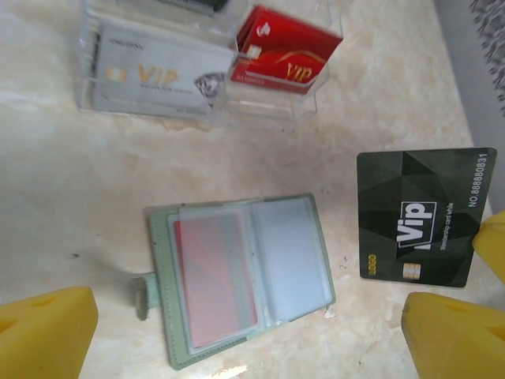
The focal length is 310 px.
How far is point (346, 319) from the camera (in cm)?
29.2
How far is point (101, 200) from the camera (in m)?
0.197
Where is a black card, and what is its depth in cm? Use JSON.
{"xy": [421, 199], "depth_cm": 14.3}
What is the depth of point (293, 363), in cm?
24.8
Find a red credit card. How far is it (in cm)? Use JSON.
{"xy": [285, 50], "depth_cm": 24.5}
